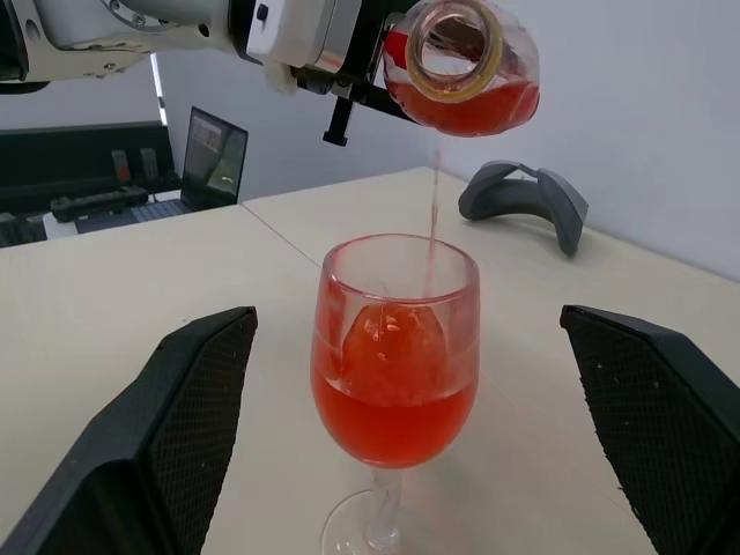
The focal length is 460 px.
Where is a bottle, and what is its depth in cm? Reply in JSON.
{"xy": [479, 95], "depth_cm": 16.5}
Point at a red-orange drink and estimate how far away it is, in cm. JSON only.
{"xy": [391, 401], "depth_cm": 16.0}
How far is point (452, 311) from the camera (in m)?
0.153
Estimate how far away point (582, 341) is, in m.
0.095
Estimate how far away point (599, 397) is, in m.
0.088
